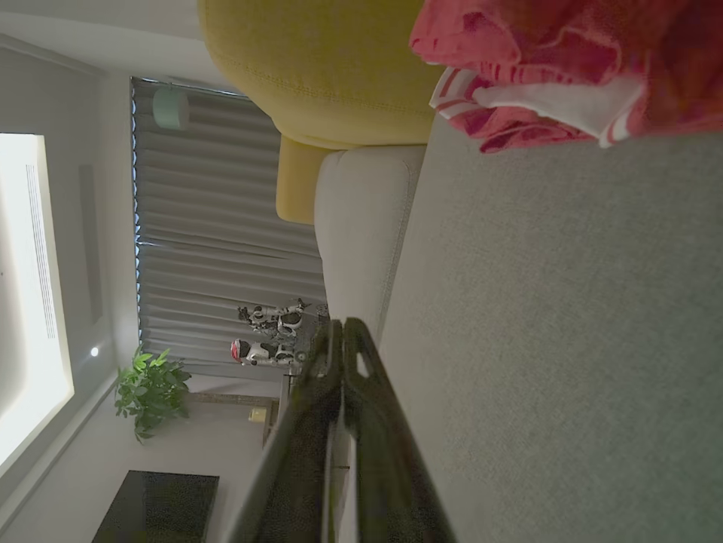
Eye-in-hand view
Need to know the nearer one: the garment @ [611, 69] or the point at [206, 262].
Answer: the garment @ [611, 69]
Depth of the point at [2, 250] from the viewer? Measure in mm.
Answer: roughly 2192 millimetres
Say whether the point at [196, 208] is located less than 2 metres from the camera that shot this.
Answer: nope
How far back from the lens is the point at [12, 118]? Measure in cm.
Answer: roughly 232.2 centimetres
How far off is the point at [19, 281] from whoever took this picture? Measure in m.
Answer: roughly 2.341 metres
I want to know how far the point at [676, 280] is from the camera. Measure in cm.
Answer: roughly 13.1 centimetres
